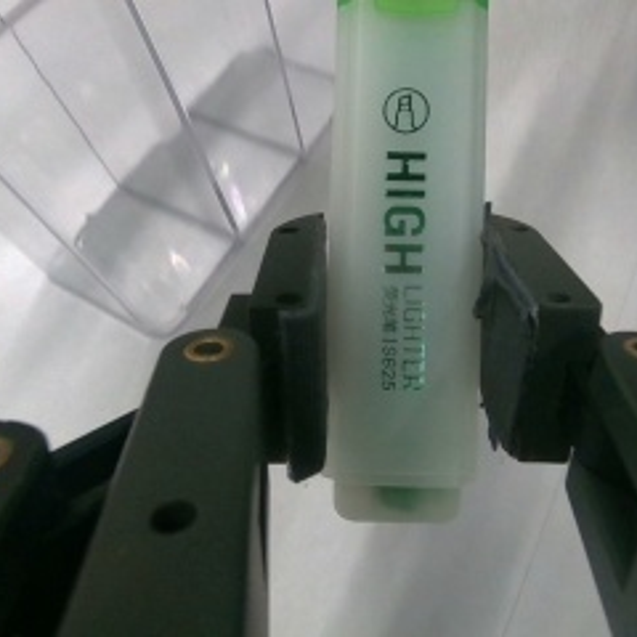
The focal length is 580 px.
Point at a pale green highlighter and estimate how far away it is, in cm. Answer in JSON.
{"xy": [410, 72], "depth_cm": 7.9}
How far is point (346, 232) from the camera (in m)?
0.080
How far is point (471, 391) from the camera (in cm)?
8.2
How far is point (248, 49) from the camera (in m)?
0.162
